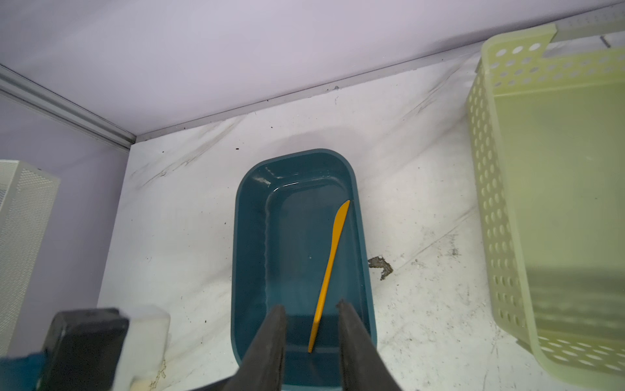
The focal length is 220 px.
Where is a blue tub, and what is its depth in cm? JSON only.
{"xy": [291, 194], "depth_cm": 34.6}
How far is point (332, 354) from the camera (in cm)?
26.7
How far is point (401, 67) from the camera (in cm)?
36.0
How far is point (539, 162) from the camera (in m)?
0.259
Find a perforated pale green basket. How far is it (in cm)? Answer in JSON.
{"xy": [545, 108], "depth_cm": 27.2}
